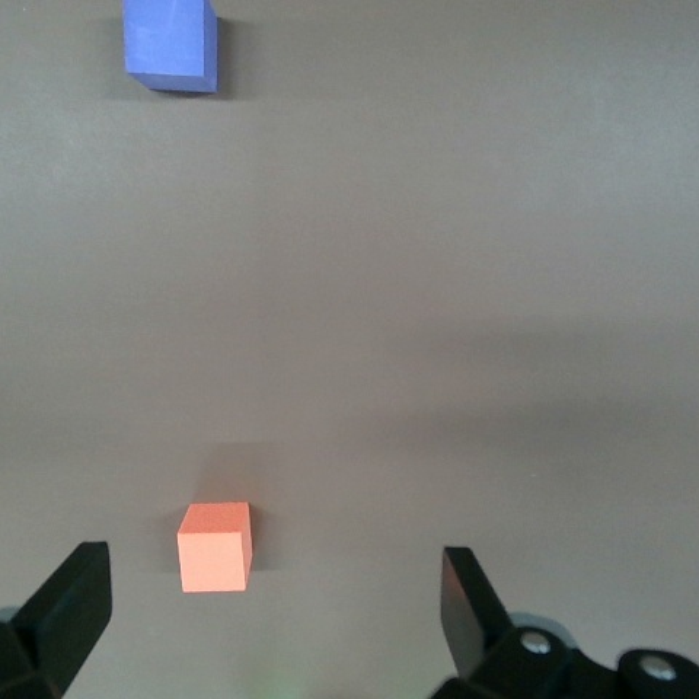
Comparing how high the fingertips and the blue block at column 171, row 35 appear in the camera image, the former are lower.
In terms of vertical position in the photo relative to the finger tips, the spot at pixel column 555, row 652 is further down.
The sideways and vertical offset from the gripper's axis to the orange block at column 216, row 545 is 8.0 centimeters to the left and 16.0 centimeters down.
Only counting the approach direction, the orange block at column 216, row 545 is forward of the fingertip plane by 34.2 centimeters.
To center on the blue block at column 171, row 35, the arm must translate left.
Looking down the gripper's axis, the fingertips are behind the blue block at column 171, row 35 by 28.3 centimeters.
